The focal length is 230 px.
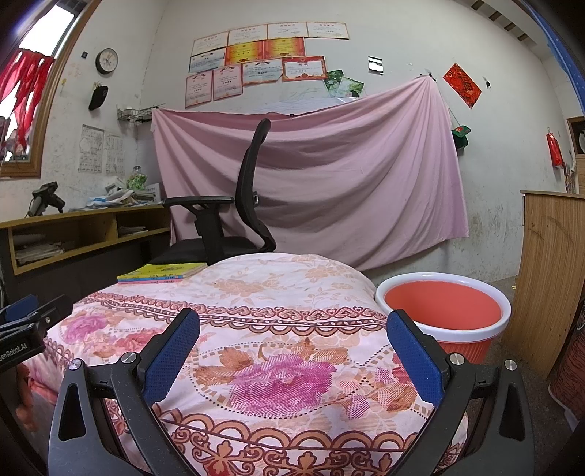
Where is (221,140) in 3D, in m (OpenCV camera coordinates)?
(-0.399, -0.595, 1.155)

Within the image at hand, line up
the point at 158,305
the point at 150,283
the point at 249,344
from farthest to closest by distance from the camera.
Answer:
1. the point at 150,283
2. the point at 158,305
3. the point at 249,344

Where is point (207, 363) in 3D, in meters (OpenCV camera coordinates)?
(-0.074, 0.106, 0.172)

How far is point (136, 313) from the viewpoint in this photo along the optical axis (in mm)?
270

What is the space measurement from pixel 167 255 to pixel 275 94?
1.11 meters

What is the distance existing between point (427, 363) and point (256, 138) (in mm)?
827

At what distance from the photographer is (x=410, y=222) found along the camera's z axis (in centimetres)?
119.3

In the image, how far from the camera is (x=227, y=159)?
1.18 metres

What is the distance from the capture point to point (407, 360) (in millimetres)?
80

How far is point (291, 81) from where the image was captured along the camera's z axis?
114.3 centimetres

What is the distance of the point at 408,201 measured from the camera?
1170 mm

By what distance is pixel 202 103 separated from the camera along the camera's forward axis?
1.18m

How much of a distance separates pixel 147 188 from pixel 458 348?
154.0 centimetres

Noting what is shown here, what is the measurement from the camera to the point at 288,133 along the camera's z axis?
1144 mm

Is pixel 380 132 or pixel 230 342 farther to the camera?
pixel 380 132

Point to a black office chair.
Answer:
(234, 216)

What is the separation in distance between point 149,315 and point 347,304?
0.28 meters

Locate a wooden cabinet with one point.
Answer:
[548,278]

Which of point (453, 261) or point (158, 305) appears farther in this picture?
point (453, 261)
